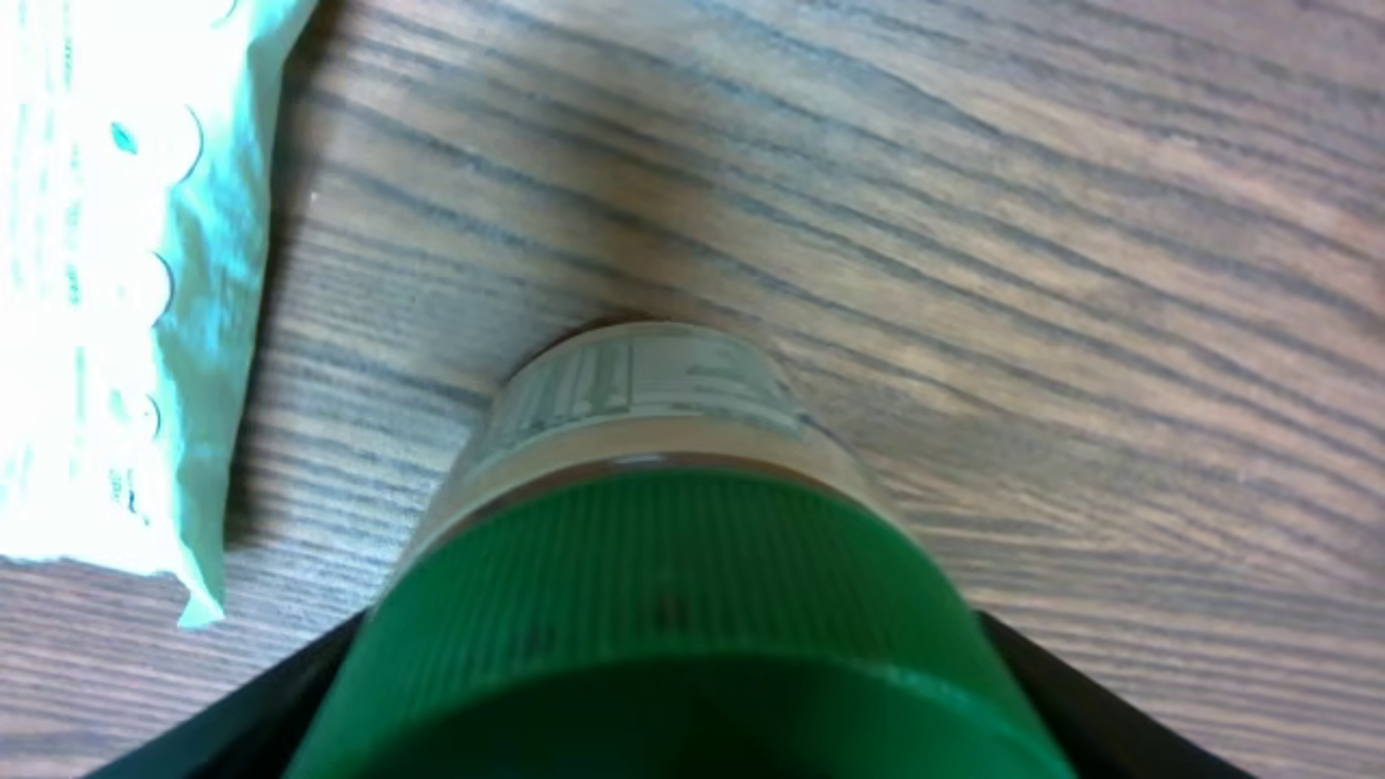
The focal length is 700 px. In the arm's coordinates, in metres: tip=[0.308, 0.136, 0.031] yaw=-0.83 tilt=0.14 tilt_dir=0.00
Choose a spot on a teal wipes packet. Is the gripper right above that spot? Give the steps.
Teal wipes packet: pixel (137, 76)
Where the gripper would land: (666, 506)
Gap right in the image ≈ -0.062 m
Gap up in the image ≈ 0.072 m
Image right, in the arm's axes = (cos(yaw), sin(yaw)) = (cos(-0.83), sin(-0.83)) = (0.675, -0.738)
Image up, in the arm's axes = (-sin(yaw), cos(yaw)) = (0.738, 0.675)
Move = gap right · image right + gap up · image up = -0.062 · (0.675, -0.738) + 0.072 · (0.738, 0.675) = (0.011, 0.094) m
New position = tip + move = (0.308, 0.136) + (0.011, 0.094) = (0.319, 0.230) m
Length of the move = √(0.011² + 0.094²) = 0.095 m
Lined up (within 0.02 m)? 0.095 ≥ 0.02, so no
